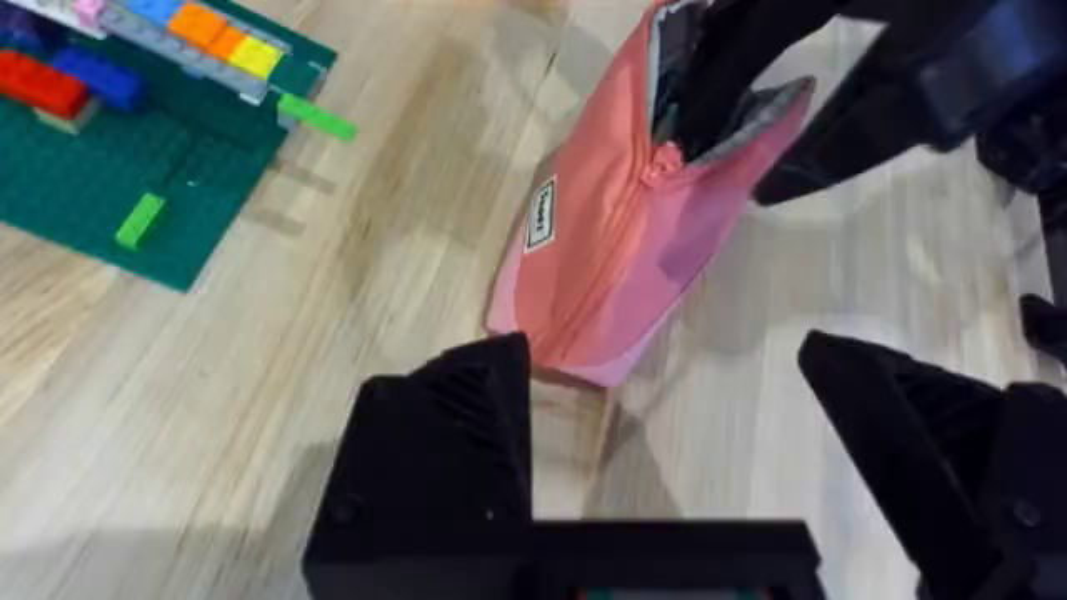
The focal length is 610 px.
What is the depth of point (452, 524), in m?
0.116
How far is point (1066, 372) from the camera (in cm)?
46.1
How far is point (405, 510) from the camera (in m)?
0.121
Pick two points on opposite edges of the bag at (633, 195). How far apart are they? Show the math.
Physical span ≈ 9.4 cm
Endpoints: (560, 147), (716, 250)
Apparent span = √((716 - 560)² + (250 - 147)²) = 187 px
